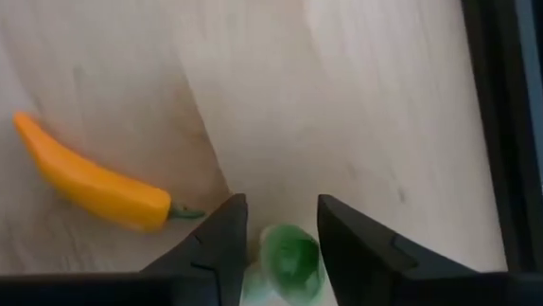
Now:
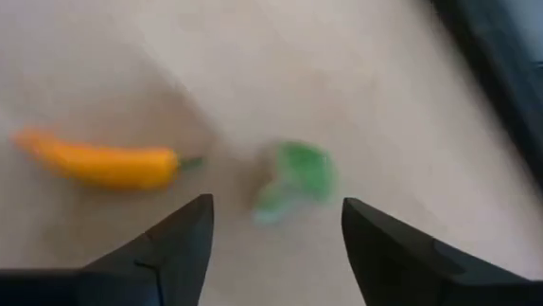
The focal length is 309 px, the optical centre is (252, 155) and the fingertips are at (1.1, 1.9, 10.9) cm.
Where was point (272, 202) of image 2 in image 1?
[254, 290]
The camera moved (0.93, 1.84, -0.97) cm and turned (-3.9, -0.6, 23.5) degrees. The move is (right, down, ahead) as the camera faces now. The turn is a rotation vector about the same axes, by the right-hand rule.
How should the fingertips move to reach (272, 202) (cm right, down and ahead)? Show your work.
Match in image 1: (254, 290)
Lens distortion: small
With the camera's turn undone = (254, 290) rotated by (3.9, 0.6, -23.5) degrees = (305, 254)
Parallax in y = 254 - 202 = 52 px
Pixels from centre = 254 - 155 = 99 px
Depth = (focal length * move down - pixels from centre * move ahead) / parallax = (309 * 1.84 - 99 * (-0.97)) / 52 = (568.56 - (-96.03)) / 52 = 664.59 / 52 = 12.8 cm
Right of the camera = (x - centre x) * depth / focal length = (272 - 252) * 12.8 / 309 = 0.8 cm
Down from the camera = (y - centre y) * depth / focal length = (202 - 155) * 12.8 / 309 = 1.9 cm
Offset = (right, down, depth) - fingertips = (0.8, 1.9, 12.8) - (1.1, 1.9, 10.9) = (-0.3, 0.0, 1.9) cm
Would closing now pinch that exact spot? no
